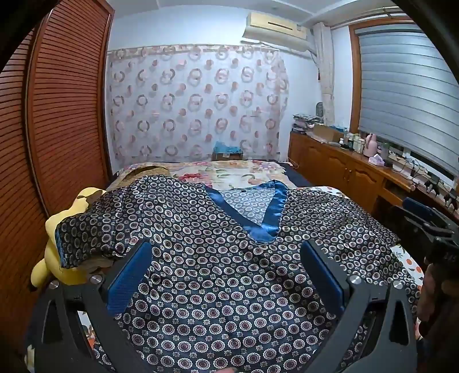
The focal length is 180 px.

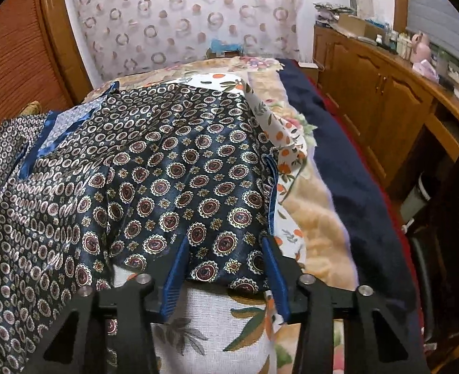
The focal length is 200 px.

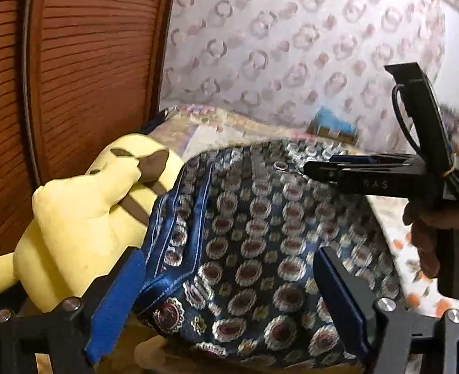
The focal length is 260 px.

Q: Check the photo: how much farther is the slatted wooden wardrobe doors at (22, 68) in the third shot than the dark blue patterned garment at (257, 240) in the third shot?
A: approximately 0.20m
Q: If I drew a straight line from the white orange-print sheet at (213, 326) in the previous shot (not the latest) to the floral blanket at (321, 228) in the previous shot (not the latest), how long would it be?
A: approximately 0.36m
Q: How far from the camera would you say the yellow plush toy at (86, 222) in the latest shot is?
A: approximately 0.28m
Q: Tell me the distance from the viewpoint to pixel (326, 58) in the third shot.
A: approximately 1.67m
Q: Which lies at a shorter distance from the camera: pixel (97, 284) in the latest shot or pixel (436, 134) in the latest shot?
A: pixel (97, 284) in the latest shot
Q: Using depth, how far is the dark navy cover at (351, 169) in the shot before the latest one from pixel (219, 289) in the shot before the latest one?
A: approximately 0.51m
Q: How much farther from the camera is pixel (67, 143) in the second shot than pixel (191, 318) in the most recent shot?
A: 0.11m
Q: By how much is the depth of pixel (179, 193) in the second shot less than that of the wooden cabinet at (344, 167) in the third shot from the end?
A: 1.18m
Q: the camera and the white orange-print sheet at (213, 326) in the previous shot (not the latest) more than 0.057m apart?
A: yes
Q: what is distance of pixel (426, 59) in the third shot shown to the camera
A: approximately 1.47m
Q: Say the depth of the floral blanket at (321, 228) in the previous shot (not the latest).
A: approximately 0.39m
